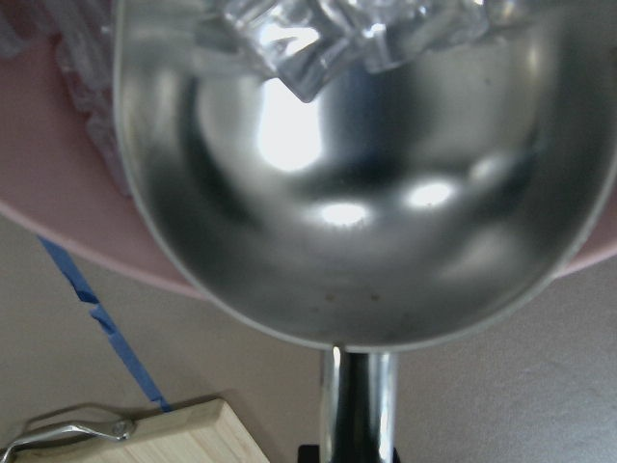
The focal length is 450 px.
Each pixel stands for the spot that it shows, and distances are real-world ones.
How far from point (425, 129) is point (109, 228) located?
84 millimetres

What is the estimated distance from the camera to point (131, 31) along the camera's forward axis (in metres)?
0.100

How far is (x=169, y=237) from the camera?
104mm

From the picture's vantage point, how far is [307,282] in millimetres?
109

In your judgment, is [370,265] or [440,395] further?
[440,395]

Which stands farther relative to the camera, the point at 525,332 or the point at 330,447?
the point at 525,332

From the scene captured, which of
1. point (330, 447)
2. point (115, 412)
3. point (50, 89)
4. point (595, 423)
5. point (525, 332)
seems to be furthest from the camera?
point (115, 412)

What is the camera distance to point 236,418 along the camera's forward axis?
0.260 meters

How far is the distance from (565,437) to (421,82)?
22.4 cm

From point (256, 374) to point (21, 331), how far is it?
0.136 metres

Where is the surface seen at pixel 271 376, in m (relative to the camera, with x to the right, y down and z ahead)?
(-0.021, 0.080, 0.243)

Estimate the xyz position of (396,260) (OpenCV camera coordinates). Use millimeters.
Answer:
(22, 8, 111)

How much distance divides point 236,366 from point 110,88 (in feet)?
0.543

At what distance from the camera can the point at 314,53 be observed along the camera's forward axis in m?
0.108

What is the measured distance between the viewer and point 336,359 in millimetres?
100

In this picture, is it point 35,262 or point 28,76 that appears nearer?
point 28,76

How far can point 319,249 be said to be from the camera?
0.113 m

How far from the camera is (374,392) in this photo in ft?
0.329

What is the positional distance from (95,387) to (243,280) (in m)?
0.211

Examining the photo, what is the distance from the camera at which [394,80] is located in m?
0.111

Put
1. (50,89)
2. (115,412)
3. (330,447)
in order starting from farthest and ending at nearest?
(115,412) > (50,89) > (330,447)

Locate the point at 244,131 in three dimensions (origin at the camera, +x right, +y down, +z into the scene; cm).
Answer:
(-1.7, -2.5, 11.4)

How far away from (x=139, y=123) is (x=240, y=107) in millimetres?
25
